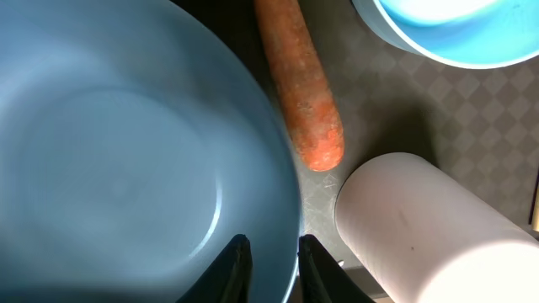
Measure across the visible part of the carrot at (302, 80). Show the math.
Actual span: about 2.4 cm
Edge pixels: (277, 89), (324, 74)
Span in the image = sqrt((324 - 277)^2 + (89 - 74)^2) = 49 px
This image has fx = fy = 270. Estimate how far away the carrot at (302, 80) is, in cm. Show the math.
Depth = focal length * actual span / span in the image = 270 * 2.4 / 49 = 13.2 cm
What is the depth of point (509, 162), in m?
0.181
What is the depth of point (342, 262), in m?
0.190
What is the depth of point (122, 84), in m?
0.144
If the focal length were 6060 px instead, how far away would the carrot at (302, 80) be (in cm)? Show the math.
Depth = focal length * actual span / span in the image = 6060 * 2.4 / 49 = 296.8 cm
